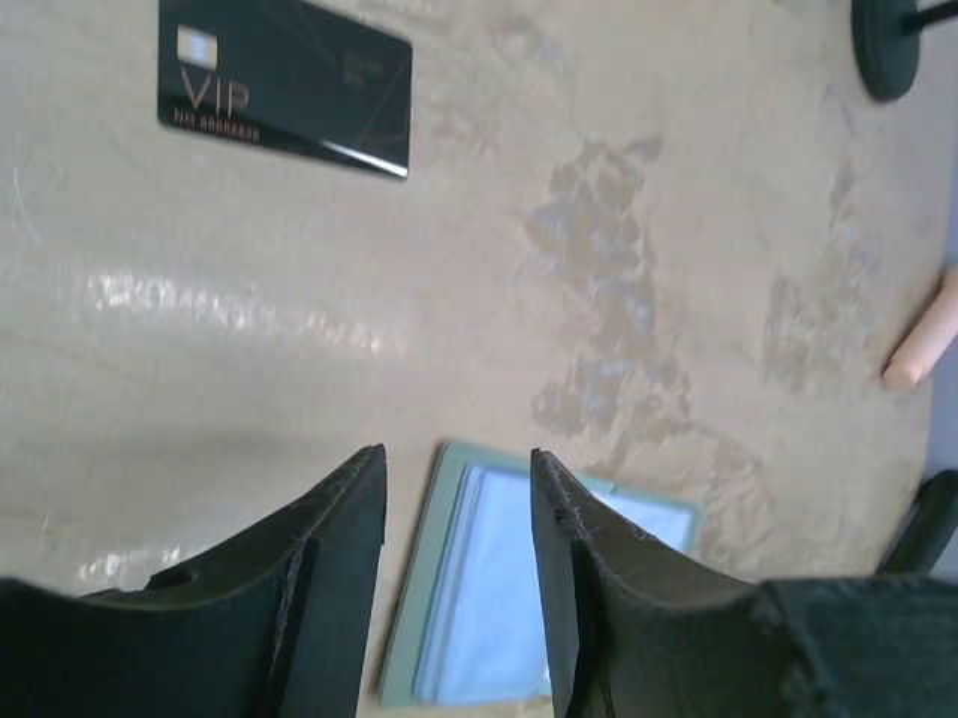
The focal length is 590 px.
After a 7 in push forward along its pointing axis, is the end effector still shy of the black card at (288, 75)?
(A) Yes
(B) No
B
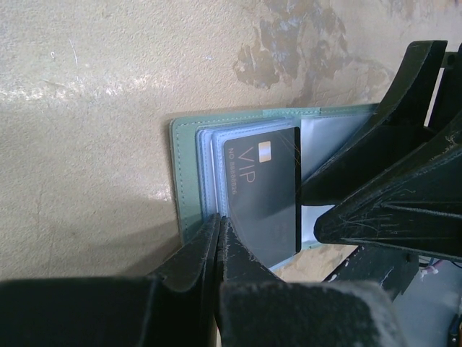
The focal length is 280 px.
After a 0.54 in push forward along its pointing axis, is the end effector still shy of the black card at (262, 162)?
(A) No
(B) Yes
B
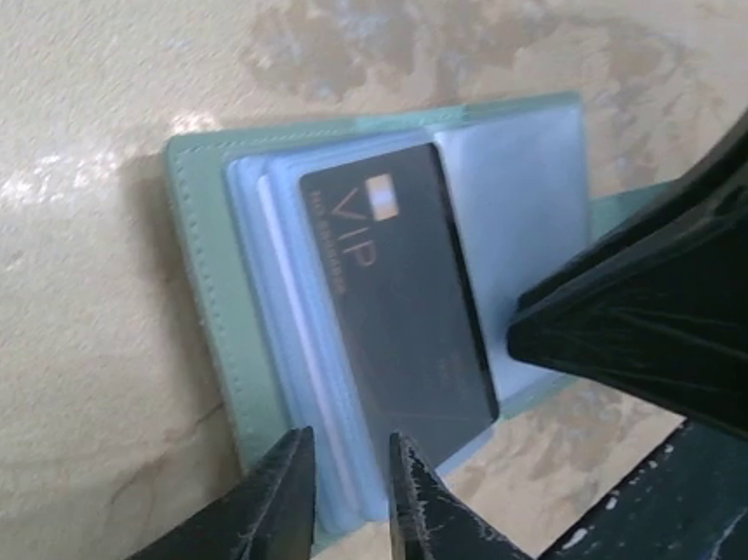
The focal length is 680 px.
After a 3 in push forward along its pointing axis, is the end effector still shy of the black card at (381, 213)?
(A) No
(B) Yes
A
